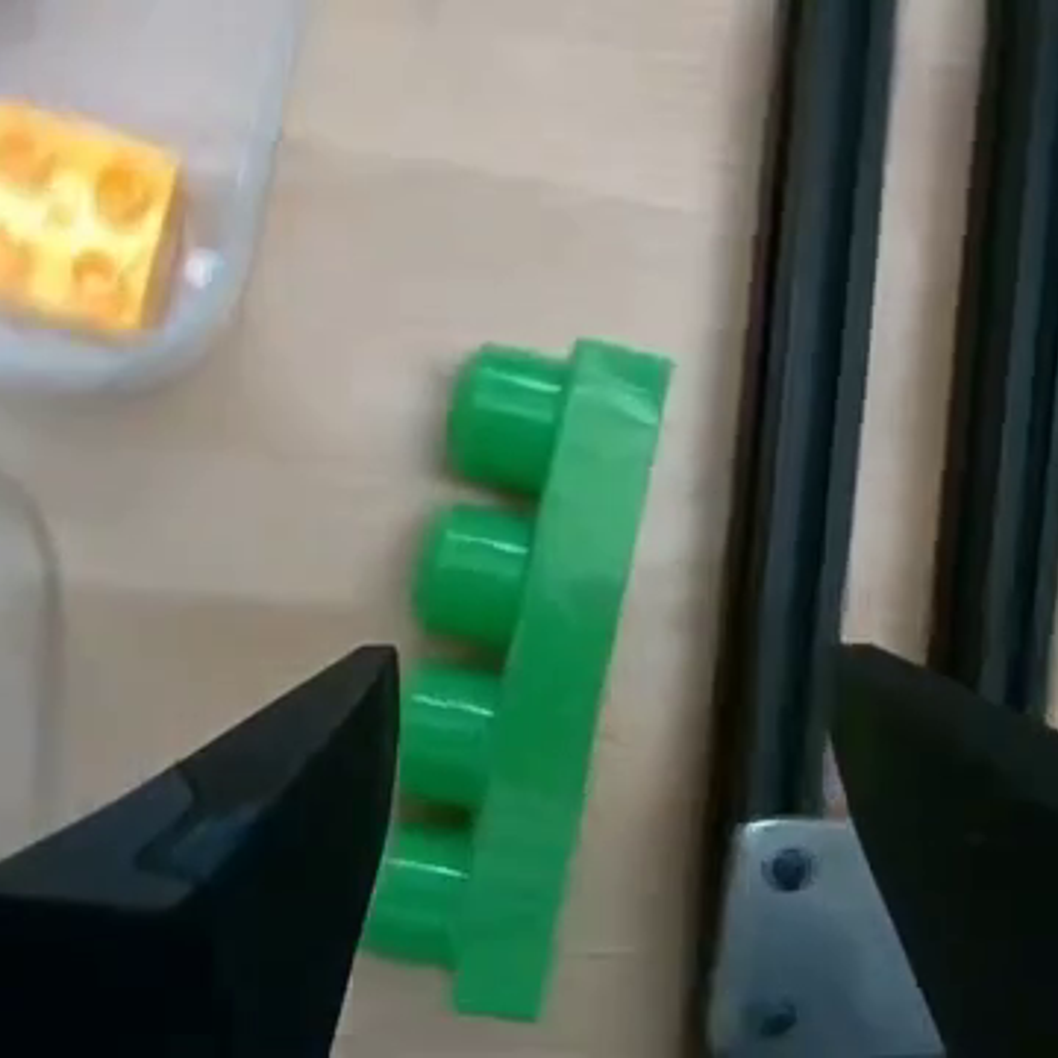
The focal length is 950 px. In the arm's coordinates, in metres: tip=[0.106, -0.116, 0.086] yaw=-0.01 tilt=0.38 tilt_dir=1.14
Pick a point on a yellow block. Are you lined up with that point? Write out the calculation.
Yellow block: pixel (60, 248)
Where the gripper would land: (540, 626)
Gap right in the image ≈ -0.084 m
Gap up in the image ≈ 0.066 m
Image right, in the arm's axes = (cos(yaw), sin(yaw)) = (cos(-0.01), sin(-0.01)) = (1.000, -0.010)
Image up, in the arm's axes = (-sin(yaw), cos(yaw)) = (0.010, 1.000)
Move = gap right × image right + gap up × image up = -0.084 × (1.000, -0.010) + 0.066 × (0.010, 1.000) = (-0.083, 0.067) m
New position = tip + move = (0.106, -0.116) + (-0.083, 0.067) = (0.023, -0.049) m
Length of the move = √((-0.083)² + 0.067²) = 0.107 m
Lined up (within 0.02 m)? 0.107 ≥ 0.02, so no
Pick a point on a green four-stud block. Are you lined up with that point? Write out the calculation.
Green four-stud block: pixel (524, 571)
Where the gripper would land: (540, 626)
Gap right in the image ≈ -0.002 m
Gap up in the image ≈ 0.010 m
Image right, in the arm's axes = (cos(yaw), sin(yaw)) = (cos(-0.01), sin(-0.01)) = (1.000, -0.010)
Image up, in the arm's axes = (-sin(yaw), cos(yaw)) = (0.010, 1.000)
Move = gap right × image right + gap up × image up = -0.002 × (1.000, -0.010) + 0.010 × (0.010, 1.000) = (-0.002, 0.010) m
New position = tip + move = (0.106, -0.116) + (-0.002, 0.010) = (0.104, -0.106) m
Length of the move = √((-0.002)² + 0.010²) = 0.010 m
Lined up (within 0.02 m)? 0.010 < 0.02, so yes
